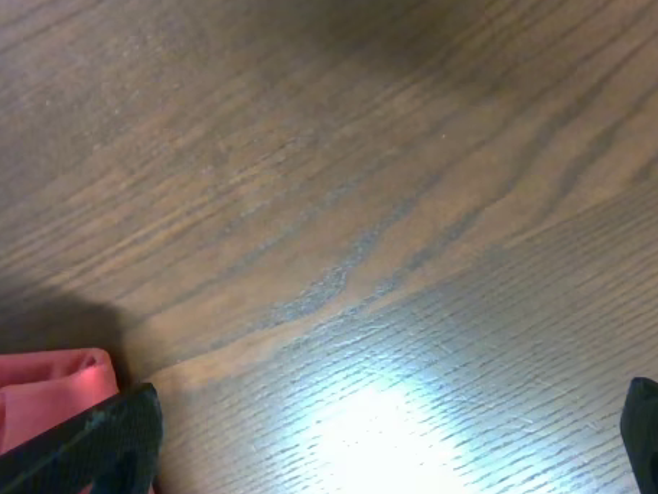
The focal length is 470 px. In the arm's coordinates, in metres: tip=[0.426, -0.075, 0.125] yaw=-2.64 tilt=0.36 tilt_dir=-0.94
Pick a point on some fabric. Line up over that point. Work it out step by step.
Fabric: at (3, 396)
Spot straight below the gripper: (403, 301)
Offset right in the image ≈ -0.196 m
Offset up in the image ≈ -0.048 m
Image right, in the arm's axes = (cos(yaw), sin(yaw)) = (cos(-2.64), sin(-2.64)) = (-0.877, -0.481)
Image up, in the arm's axes = (-sin(yaw), cos(yaw)) = (0.481, -0.877)
Move = offset right × image right + offset up × image up = -0.196 × (-0.877, -0.481) + (-0.048) × (0.481, -0.877) = (0.149, 0.136) m
Goal = tip + move = (0.426, -0.075) + (0.149, 0.136) = (0.575, 0.061) m
Distance to move = √(0.149² + 0.136²) = 0.202 m
Lined up already (within 0.02 m)? 0.202 ≥ 0.02, so no
